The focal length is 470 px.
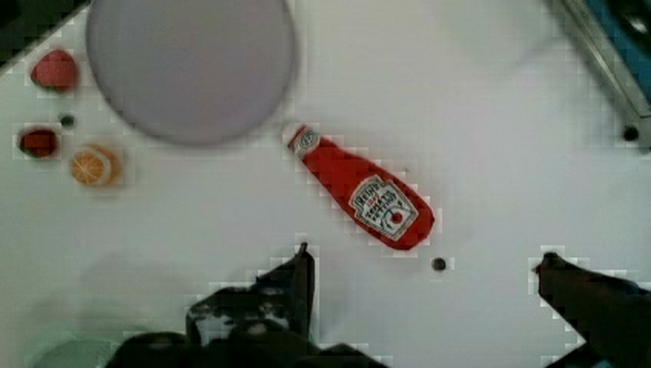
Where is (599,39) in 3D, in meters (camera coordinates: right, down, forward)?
(0.309, -0.162, 0.550)

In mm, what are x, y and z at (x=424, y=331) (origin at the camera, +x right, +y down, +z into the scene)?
(107, 179, 554)

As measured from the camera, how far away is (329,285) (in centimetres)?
55.8

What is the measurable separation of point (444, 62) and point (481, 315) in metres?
0.305

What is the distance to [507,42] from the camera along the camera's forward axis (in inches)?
22.90

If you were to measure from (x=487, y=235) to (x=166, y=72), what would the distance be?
0.420 metres

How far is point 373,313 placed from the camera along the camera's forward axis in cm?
55.6

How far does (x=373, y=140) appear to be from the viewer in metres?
0.572

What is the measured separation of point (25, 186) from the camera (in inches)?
21.98

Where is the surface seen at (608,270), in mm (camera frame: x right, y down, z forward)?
(328, 109, 565)

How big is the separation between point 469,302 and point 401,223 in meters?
0.133

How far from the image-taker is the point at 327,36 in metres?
0.574

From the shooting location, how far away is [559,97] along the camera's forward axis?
0.581 m

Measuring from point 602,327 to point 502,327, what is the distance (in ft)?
1.511

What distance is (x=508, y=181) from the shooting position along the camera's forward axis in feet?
1.883

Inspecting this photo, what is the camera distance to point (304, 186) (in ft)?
1.849

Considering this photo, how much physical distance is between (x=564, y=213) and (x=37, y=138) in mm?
624

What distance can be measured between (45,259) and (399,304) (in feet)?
1.369
